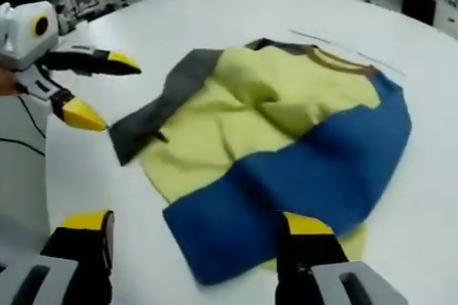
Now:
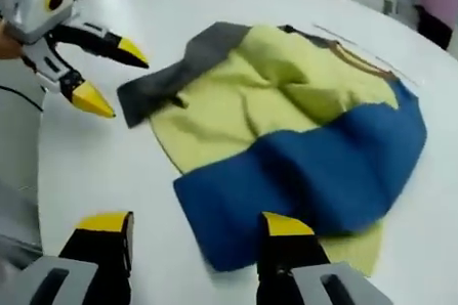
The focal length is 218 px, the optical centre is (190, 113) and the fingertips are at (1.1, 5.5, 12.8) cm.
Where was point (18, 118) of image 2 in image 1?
[23, 164]
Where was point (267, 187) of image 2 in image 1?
[245, 208]
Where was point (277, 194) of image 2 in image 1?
[254, 213]
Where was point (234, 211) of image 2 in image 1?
[217, 232]
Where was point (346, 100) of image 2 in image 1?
[317, 113]
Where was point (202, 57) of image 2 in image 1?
[180, 89]
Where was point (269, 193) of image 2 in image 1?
[247, 213]
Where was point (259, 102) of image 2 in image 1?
[235, 127]
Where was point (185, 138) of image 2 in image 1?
[170, 170]
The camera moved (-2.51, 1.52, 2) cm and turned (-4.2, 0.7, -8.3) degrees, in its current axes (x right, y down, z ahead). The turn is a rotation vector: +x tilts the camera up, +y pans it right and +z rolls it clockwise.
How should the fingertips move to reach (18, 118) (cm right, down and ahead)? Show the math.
In image 1: (23, 164)
Lens distortion: too large to triangulate
Estimated depth: about 22.1 cm
Right of the camera: about -22.5 cm
Down from the camera: about 0.6 cm
Offset = (right, down, depth) - fingertips = (-22.5, 0.6, 22.1) - (1.1, 5.5, 12.8) = (-23.6, -4.9, 9.3) cm
Would closing now pinch that exact spot? no
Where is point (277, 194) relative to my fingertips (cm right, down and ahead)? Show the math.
In image 1: (254, 213)
Lens distortion: too large to triangulate
Estimated depth: about 13.7 cm
Right of the camera: about 6.1 cm
Down from the camera: about 5.7 cm
Offset = (right, down, depth) - fingertips = (6.1, 5.7, 13.7) - (1.1, 5.5, 12.8) = (5.0, 0.2, 0.9) cm
Would closing now pinch that exact spot? no
